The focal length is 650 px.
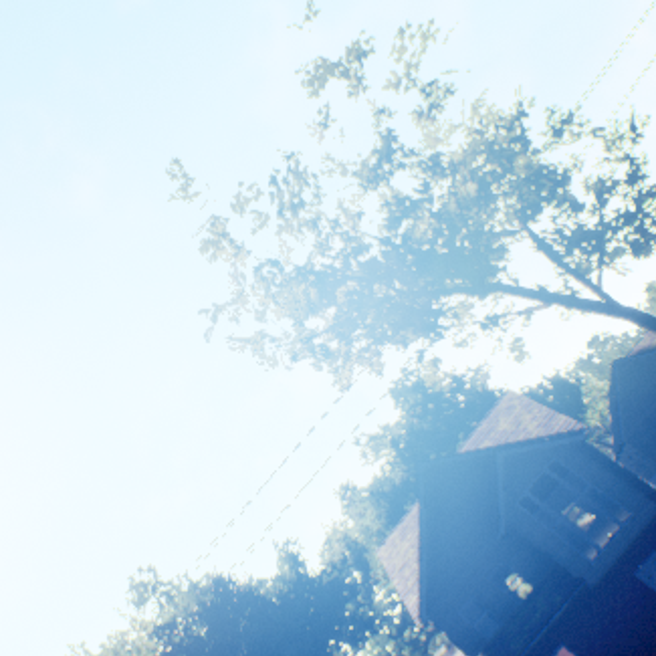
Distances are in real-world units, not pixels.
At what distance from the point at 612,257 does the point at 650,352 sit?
3819 centimetres

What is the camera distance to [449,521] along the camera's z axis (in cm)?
2963

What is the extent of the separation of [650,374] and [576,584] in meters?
36.1

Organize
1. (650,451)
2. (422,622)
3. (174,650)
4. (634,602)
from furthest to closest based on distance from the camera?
(650,451) → (174,650) → (422,622) → (634,602)

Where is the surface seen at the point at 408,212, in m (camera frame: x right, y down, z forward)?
(2.44, -3.64, 21.28)

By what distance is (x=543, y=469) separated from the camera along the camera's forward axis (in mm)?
27920

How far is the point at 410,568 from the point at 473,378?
5296 cm

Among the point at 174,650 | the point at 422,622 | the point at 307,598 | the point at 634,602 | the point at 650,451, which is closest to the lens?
the point at 634,602

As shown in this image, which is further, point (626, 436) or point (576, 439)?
point (626, 436)

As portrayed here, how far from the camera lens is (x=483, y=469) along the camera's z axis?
97.8ft

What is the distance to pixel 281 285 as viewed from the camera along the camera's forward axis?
81.5 feet

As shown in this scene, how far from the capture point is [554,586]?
1065 inches

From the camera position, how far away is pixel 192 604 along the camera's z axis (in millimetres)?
55179

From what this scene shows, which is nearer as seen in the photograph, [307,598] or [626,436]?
[626,436]

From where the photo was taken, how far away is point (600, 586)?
1067 inches

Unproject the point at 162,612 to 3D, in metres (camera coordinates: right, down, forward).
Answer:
(-14.50, 24.76, 53.90)

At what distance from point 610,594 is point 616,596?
0.69 feet

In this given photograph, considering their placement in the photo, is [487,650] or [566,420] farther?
[566,420]

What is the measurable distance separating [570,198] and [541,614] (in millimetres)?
16079

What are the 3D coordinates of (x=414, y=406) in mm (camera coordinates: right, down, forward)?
(9085, 8776, 72635)

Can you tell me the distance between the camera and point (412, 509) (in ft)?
115

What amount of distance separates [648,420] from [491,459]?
32.8m

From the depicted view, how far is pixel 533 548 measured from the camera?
28252 mm
